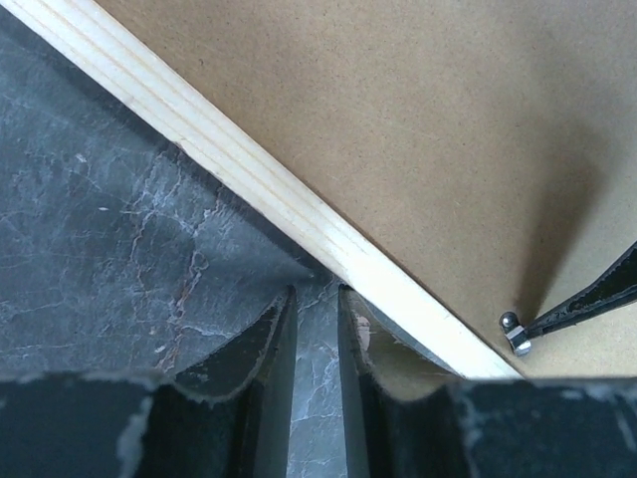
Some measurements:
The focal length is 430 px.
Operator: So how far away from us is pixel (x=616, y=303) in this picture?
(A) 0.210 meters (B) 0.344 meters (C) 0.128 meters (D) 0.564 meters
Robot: C
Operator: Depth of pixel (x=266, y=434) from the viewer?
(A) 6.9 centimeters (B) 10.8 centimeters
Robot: A
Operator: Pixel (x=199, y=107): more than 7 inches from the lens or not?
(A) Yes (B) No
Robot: B
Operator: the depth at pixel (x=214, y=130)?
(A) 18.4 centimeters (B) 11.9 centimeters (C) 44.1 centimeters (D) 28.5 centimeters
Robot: B
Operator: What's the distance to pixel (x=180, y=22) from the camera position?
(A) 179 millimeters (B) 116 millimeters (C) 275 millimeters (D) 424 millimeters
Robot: B
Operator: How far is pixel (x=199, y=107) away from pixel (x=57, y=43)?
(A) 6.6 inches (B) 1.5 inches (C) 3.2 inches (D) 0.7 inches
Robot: B
